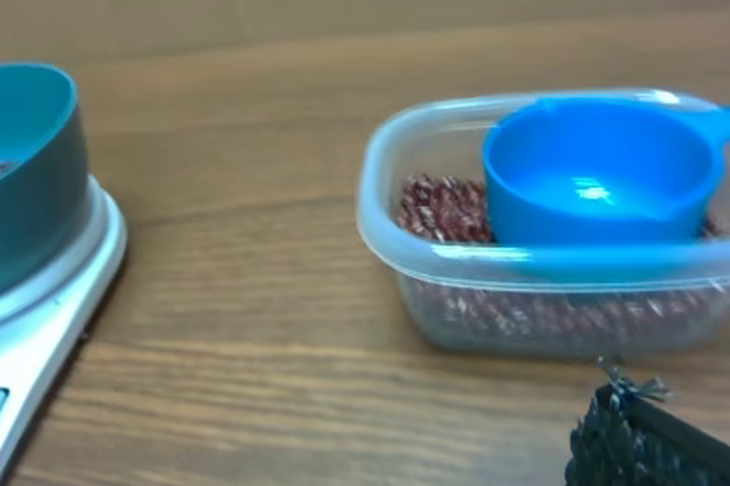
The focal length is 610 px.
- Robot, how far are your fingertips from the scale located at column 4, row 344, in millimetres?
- Approximately 240 millimetres.
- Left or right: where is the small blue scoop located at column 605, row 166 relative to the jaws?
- I'd say right.
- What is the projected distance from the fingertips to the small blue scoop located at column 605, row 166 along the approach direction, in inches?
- Around 7.6 inches forward.
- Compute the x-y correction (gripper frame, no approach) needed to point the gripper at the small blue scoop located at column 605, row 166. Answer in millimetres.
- Shift 147 millimetres right and 35 millimetres down.
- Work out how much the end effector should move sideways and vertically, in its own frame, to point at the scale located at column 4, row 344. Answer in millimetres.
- It's 137 millimetres left and 115 millimetres down.
